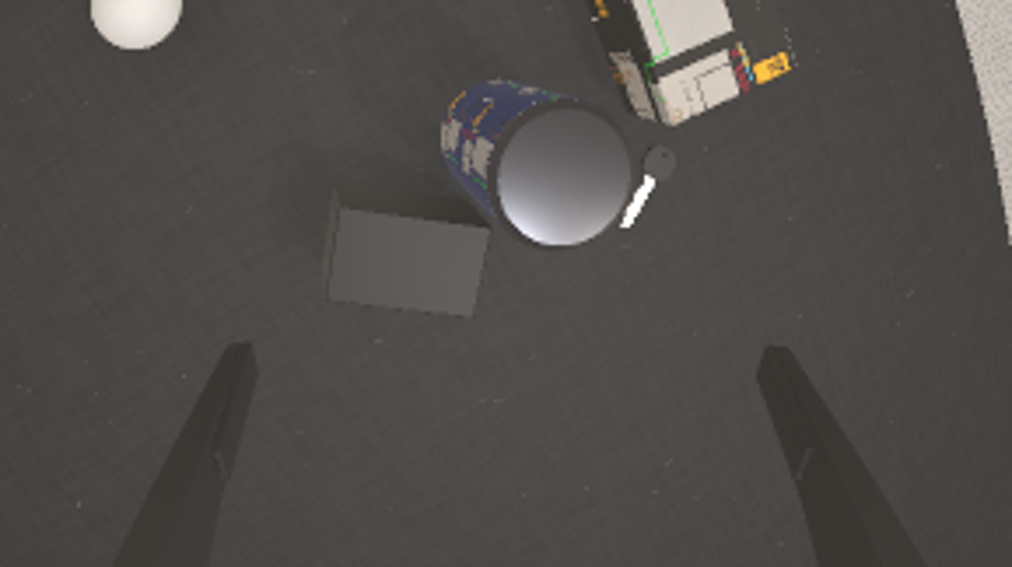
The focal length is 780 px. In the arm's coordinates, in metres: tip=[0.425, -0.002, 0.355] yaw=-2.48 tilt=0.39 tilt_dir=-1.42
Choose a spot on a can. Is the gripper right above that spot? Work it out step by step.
Can: at (541, 162)
Spot straight below the gripper: (384, 152)
Offset right in the picture ≈ 0.052 m
Offset up in the picture ≈ 0.014 m
Picture right, in the arm's axes = (cos(yaw), sin(yaw)) = (cos(-2.48), sin(-2.48)) = (-0.789, -0.614)
Picture up, in the arm's axes = (-sin(yaw), cos(yaw)) = (0.614, -0.789)
Move = offset right * picture right + offset up * picture up = 0.052 * (-0.789, -0.614) + 0.014 * (0.614, -0.789) = (-0.032, -0.043) m
Target = tip + move = (0.425, -0.002) + (-0.032, -0.043) = (0.393, -0.045) m
Distance to move = sqrt((-0.032)^2 + (-0.043)^2) = 0.054 m
Lined up (within 0.02 m)? 0.054 >= 0.02, so no
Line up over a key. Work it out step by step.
Key: at (653, 176)
Spot straight below the gripper: (384, 152)
Offset right in the picture ≈ 0.160 m
Offset up in the picture ≈ -0.018 m
Picture right, in the arm's axes = (cos(yaw), sin(yaw)) = (cos(-2.48), sin(-2.48)) = (-0.789, -0.614)
Picture up, in the arm's axes = (-sin(yaw), cos(yaw)) = (0.614, -0.789)
Move = offset right * picture right + offset up * picture up = 0.160 * (-0.789, -0.614) + (-0.018) * (0.614, -0.789) = (-0.137, -0.084) m
Target = tip + move = (0.425, -0.002) + (-0.137, -0.084) = (0.288, -0.086) m
Distance to move = sqrt((-0.137)^2 + (-0.084)^2) = 0.161 m
Lined up before moving (within 0.02 m)? 0.161 >= 0.02, so no
